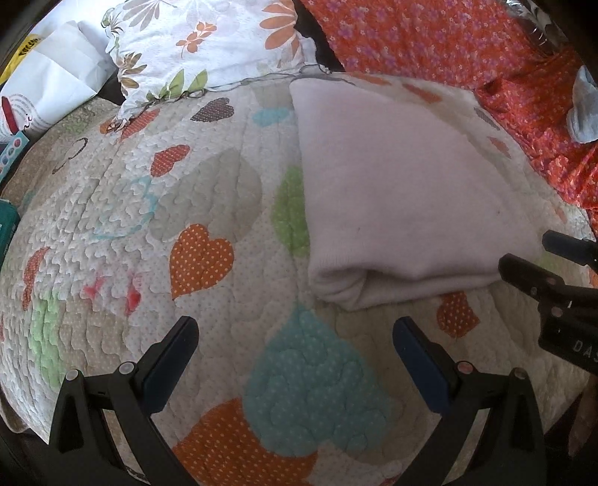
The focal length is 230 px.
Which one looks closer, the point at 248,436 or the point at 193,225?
the point at 248,436

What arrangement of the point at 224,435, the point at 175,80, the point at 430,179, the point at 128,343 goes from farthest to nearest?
the point at 175,80 > the point at 430,179 > the point at 128,343 > the point at 224,435

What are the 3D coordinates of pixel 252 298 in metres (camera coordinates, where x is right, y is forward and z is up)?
(-0.029, 0.144, -0.031)

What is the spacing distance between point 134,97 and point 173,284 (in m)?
0.428

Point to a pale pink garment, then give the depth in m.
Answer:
[392, 194], 0.133 m

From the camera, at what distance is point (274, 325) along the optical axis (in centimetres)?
13.4

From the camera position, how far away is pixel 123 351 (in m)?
0.119

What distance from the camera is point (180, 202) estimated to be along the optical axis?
7.77 inches

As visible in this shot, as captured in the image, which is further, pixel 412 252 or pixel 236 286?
pixel 236 286

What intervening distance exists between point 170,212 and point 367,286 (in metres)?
0.181

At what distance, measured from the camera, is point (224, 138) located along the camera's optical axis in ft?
0.820

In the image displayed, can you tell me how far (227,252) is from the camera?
0.164 metres

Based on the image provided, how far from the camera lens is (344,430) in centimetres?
9.9

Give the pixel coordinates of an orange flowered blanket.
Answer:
(430, 41)

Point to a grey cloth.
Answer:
(583, 108)

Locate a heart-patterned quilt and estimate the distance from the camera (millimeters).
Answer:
(157,209), 195 millimeters

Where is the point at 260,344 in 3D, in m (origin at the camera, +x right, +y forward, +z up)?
(-0.021, 0.128, -0.056)

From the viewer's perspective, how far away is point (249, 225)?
0.177 metres

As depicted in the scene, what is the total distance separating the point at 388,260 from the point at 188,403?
0.144 meters

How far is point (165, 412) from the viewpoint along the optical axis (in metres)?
0.101

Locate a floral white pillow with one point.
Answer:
[202,49]

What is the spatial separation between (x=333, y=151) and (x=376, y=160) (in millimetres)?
32
